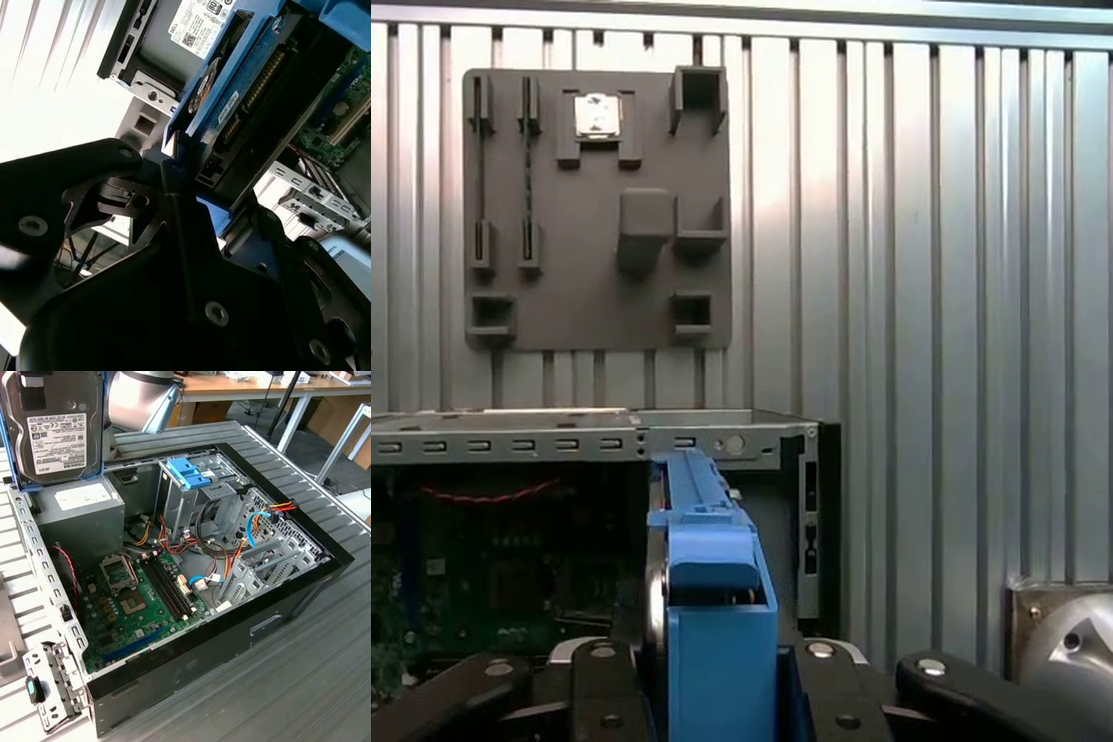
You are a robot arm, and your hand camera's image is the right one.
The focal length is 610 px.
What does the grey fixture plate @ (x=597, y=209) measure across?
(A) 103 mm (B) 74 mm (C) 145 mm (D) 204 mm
(D) 204 mm
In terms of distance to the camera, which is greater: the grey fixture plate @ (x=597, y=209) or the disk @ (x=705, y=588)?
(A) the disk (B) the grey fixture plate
(B) the grey fixture plate
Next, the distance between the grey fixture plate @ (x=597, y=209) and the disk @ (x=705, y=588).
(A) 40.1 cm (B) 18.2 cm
(A) 40.1 cm
